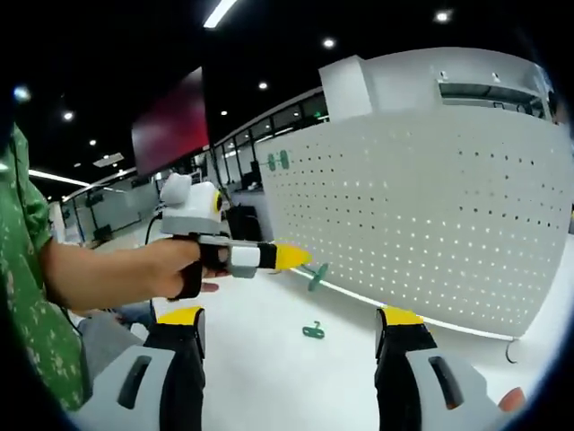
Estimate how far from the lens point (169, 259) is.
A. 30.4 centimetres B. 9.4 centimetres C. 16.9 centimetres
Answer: C
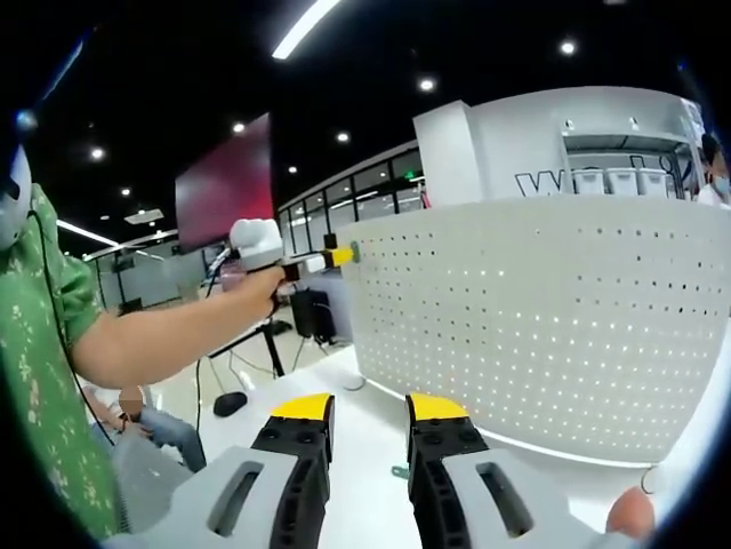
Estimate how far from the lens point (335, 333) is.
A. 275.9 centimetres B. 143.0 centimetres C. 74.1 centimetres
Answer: A
